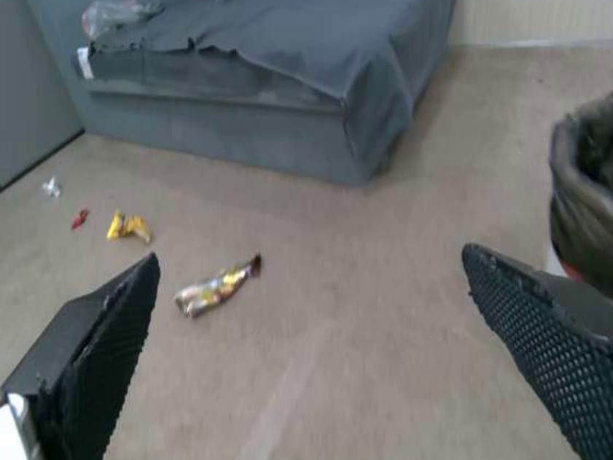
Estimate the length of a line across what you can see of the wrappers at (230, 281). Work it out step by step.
Actual size: about 19.9 cm
Opposite edges: (179, 307), (261, 266)
Apparent size = sqrt((261 - 179)^2 + (307 - 266)^2) = 92 px
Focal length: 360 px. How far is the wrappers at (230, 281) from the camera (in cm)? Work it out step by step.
Distance = focal length * actual size / apparent size = 360 * 19.9 / 92 = 77.9 cm
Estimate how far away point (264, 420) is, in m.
0.611
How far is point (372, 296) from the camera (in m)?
0.725
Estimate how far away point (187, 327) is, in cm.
78.4
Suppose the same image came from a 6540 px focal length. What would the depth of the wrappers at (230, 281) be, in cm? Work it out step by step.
Distance = focal length * actual size / apparent size = 6540 * 19.9 / 92 = 1414.6 cm
